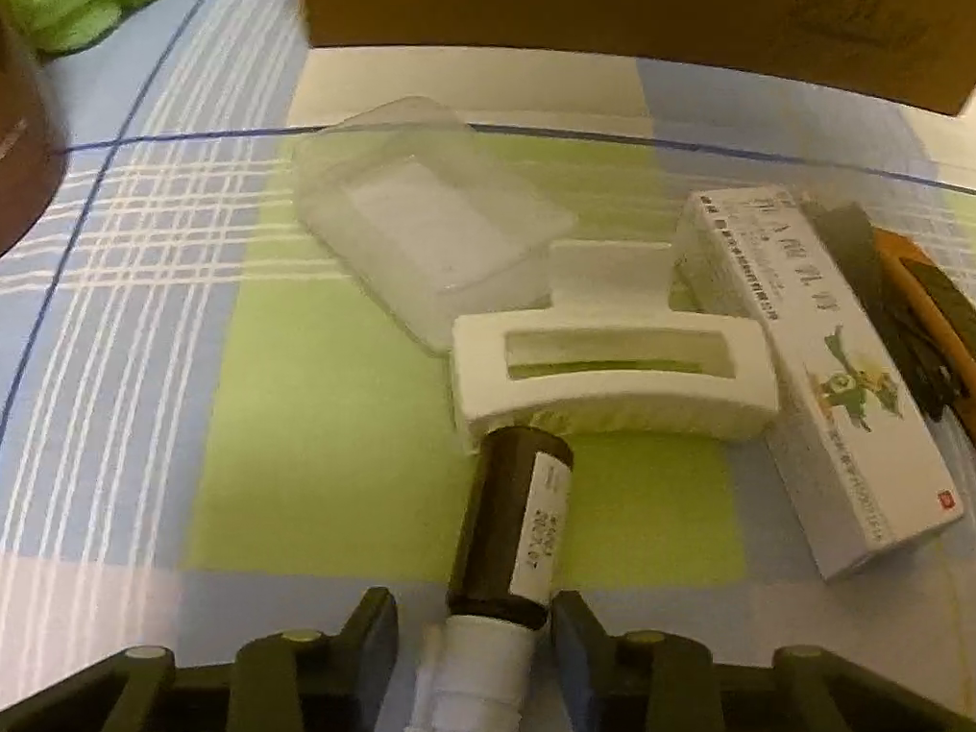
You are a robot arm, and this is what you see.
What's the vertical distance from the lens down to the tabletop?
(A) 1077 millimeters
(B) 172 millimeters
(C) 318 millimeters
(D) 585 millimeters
B
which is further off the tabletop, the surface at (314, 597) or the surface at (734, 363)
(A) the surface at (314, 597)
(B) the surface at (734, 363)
B
